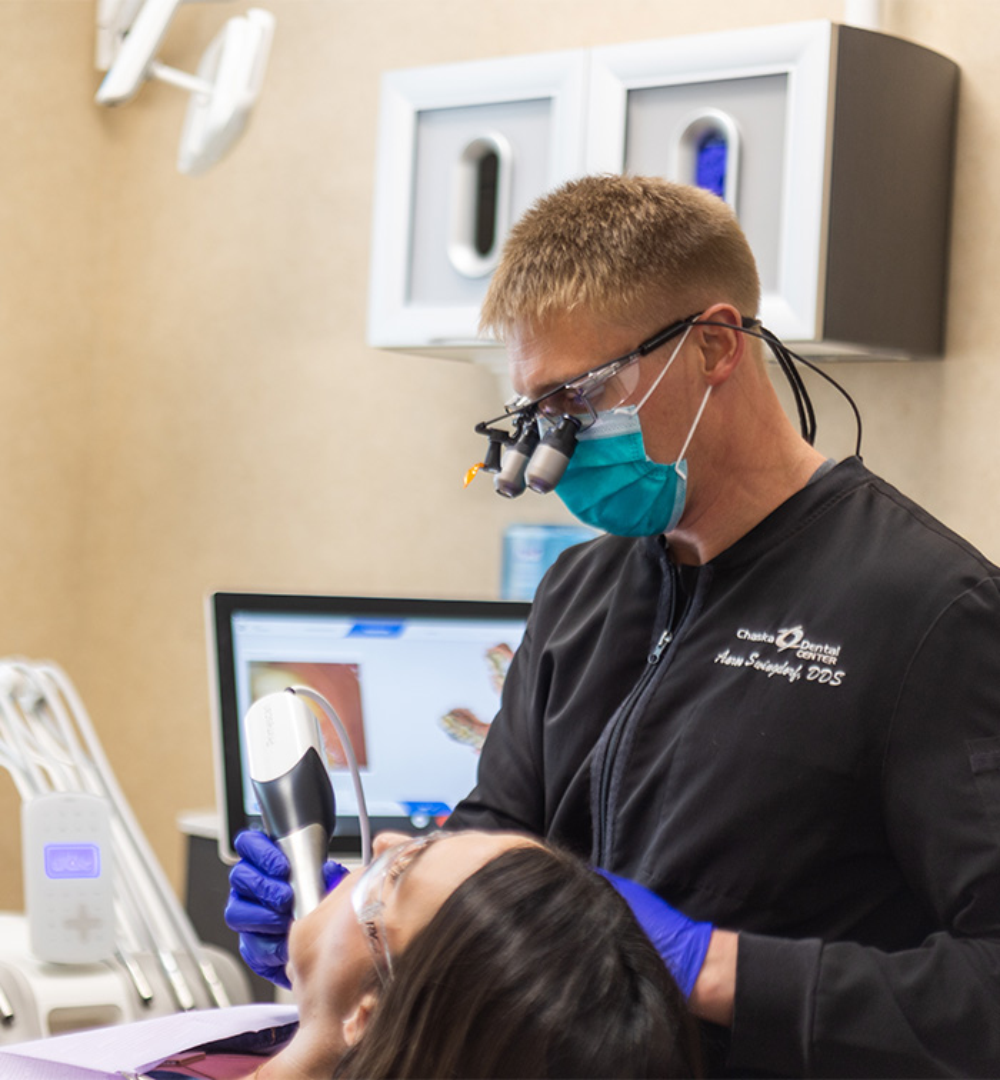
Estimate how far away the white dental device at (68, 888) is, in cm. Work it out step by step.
Edge pixels: (64, 793), (72, 965)
True size ≈ 21.0 cm
Size in the image = sqrt((72 - 64)^2 + (965 - 793)^2) = 172 px
Focal length ≈ 1390 px
Distance from the camera = focal length * true size / size in the image = 1390 * 21.0 / 172 = 169.7 cm
